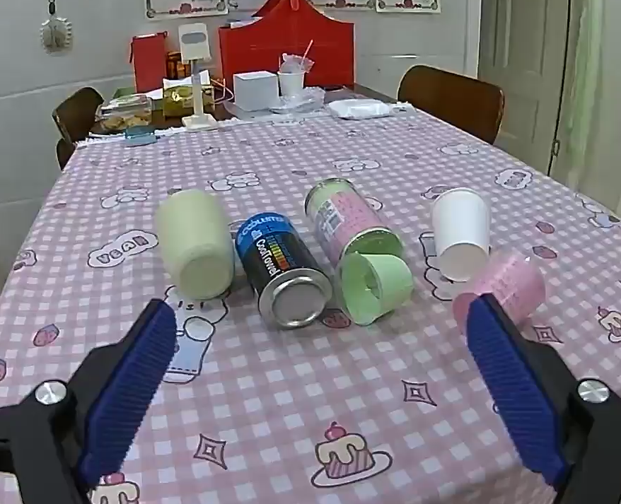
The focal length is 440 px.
Query: Tell me the distance between the blue can located at [282, 273] and the red bag located at [288, 43]. Report lengths in centimeters.
Result: 103.3cm
Query: Nearer to camera: the white cup located at [461, 234], or point [561, 194]?
Result: The white cup located at [461, 234]
Query: Measured from the camera, is the red bag located at [288, 43] farther than the green cup located at [376, 283]?
Result: Yes
Query: Let me know the depth of the pink cup located at [507, 283]. Report lengths in centimeters.
Result: 34.0cm
Query: Looking at this photo, what's the depth of the green-pink canister located at [342, 216]? Report lengths in centimeters.
Result: 43.4cm
